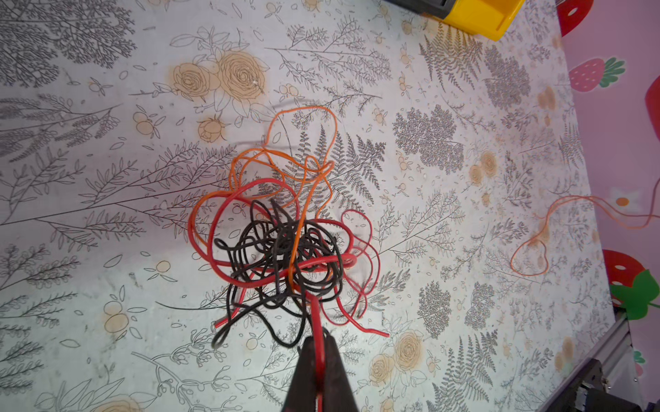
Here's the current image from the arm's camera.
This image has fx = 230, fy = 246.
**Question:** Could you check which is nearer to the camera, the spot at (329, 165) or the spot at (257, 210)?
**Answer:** spot at (257, 210)

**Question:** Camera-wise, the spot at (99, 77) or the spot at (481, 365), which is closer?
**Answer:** spot at (99, 77)

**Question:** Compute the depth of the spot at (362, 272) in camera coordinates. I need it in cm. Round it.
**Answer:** 24

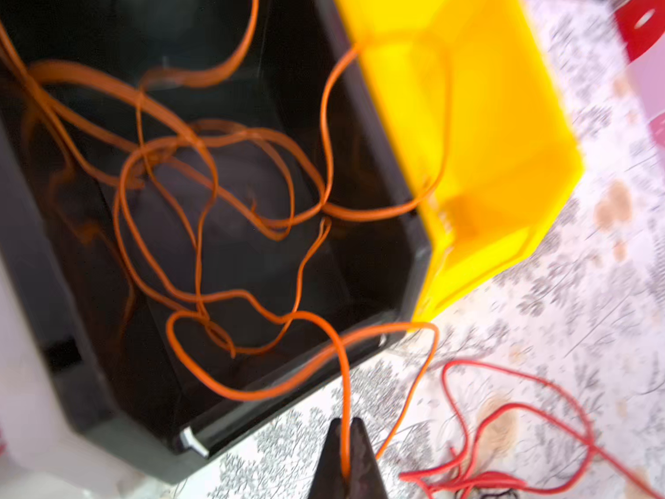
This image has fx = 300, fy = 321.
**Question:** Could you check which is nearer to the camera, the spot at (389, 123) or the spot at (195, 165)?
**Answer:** spot at (389, 123)

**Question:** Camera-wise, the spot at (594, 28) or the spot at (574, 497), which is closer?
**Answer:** spot at (574, 497)

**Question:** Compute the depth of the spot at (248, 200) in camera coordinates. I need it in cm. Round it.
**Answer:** 17

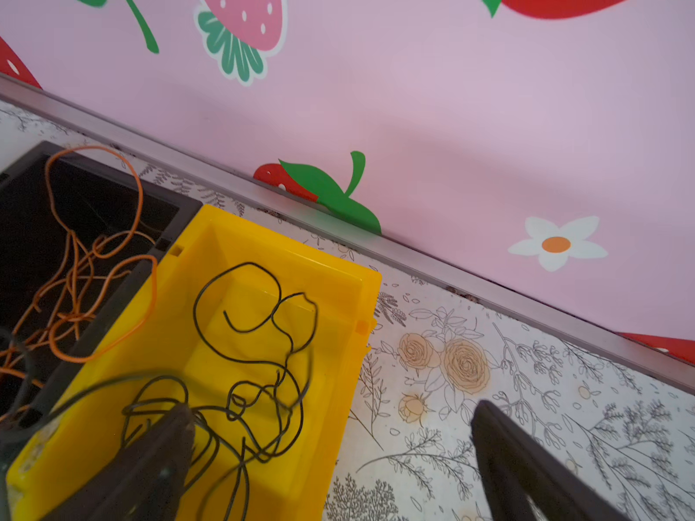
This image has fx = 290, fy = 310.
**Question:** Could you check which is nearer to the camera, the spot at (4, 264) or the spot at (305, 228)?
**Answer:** spot at (4, 264)

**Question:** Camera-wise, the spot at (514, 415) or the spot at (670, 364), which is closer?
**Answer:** spot at (514, 415)

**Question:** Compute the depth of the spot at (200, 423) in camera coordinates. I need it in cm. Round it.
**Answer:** 19

